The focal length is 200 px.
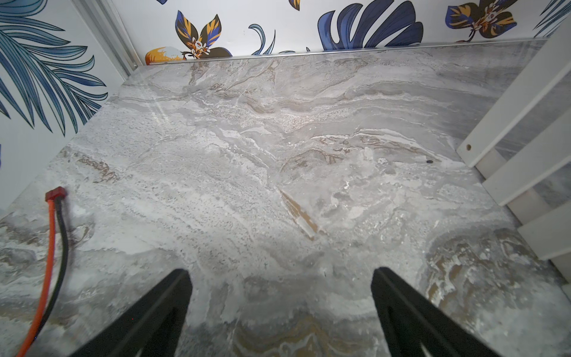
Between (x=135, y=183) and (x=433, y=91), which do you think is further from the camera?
(x=433, y=91)

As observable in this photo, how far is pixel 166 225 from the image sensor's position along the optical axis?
0.172 meters

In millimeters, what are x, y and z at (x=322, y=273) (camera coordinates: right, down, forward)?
(30, 71, 143)

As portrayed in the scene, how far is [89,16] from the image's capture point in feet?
0.932

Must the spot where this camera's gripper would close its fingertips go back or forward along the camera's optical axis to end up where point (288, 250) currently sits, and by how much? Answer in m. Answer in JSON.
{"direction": "forward", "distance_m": 0.058}

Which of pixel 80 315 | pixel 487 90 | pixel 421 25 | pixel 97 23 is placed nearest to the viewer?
pixel 80 315

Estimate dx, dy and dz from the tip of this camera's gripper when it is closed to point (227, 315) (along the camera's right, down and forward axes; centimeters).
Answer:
(-3.5, 4.1, 3.5)

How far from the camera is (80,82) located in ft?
0.893

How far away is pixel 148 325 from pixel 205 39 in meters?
0.446

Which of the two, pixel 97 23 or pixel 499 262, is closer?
pixel 499 262

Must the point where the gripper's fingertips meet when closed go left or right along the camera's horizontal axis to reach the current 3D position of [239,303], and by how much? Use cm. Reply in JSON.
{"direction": "left", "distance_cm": 2.8}

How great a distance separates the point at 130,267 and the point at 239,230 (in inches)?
3.35

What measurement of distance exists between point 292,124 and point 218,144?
0.299 feet

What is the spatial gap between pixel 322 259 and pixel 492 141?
170 millimetres

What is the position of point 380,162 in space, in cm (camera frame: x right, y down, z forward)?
(10.0, -0.4, 20.0)

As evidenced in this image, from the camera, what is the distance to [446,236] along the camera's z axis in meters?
0.153

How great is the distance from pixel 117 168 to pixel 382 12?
1.511 feet

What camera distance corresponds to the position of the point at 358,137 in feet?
0.735

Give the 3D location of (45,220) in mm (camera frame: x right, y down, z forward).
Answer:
(-218, 46, 184)

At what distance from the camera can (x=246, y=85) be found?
0.307 meters

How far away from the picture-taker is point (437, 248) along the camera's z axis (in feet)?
0.487

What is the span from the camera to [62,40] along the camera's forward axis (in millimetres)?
257

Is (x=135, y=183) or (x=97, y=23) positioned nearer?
(x=135, y=183)

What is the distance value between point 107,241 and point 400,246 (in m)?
0.236

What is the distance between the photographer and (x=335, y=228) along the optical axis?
0.532 ft

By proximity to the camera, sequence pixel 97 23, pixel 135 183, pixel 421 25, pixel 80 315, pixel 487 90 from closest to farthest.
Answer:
pixel 80 315
pixel 135 183
pixel 487 90
pixel 97 23
pixel 421 25

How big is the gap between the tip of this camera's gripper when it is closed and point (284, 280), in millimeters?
52
